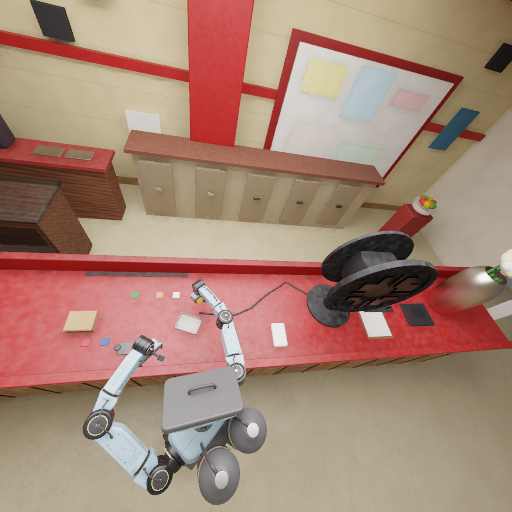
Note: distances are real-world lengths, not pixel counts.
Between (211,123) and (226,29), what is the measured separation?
86.3cm

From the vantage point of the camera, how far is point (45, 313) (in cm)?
150.8

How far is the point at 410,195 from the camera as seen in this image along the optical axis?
468.5 cm

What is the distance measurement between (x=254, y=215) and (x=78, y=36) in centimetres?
274.4

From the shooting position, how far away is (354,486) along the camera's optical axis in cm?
212.9

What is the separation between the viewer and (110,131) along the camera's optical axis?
3.094 m

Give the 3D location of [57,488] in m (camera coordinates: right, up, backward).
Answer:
(-1.530, -1.792, -1.751)

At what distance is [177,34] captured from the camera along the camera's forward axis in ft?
7.839

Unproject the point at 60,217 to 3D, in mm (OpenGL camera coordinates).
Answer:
(-1973, 389, -2293)

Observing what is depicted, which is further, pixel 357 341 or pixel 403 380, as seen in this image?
pixel 403 380

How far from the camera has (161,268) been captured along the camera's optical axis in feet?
5.895

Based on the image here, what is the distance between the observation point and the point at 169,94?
2.817 meters

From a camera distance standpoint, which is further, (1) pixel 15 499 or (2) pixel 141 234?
(2) pixel 141 234

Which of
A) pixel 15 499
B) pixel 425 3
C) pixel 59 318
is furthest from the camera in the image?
pixel 425 3

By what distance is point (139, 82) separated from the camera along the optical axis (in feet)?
8.820

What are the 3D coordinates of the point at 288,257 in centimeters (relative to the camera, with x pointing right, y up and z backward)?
(51.1, -2.4, -357.1)

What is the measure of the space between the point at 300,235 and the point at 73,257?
310.9cm

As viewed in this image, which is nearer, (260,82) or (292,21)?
(292,21)

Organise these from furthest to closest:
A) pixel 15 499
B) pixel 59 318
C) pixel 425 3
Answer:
pixel 425 3
pixel 15 499
pixel 59 318

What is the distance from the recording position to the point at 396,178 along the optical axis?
14.041ft

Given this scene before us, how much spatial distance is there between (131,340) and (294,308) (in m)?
1.231

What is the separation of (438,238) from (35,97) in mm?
6530

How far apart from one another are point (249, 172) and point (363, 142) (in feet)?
6.218
